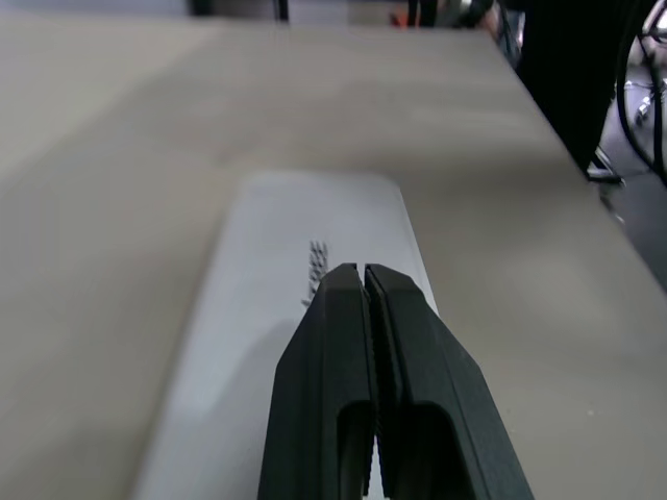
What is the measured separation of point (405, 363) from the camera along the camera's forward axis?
0.208ft

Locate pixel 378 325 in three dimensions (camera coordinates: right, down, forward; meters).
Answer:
(0.008, 0.013, 0.073)

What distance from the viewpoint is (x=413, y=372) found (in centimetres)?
6.2

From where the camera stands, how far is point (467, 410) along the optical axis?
0.197 feet

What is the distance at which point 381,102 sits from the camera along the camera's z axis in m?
0.37

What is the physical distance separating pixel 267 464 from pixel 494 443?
0.105 feet

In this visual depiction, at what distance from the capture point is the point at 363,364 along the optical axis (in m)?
0.06

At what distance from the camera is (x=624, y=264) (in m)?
0.21

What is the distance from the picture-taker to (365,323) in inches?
2.78

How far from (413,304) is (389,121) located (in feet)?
0.97

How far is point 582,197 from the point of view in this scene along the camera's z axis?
0.870 feet

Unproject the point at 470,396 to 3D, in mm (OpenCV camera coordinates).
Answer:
(21, 22, 62)
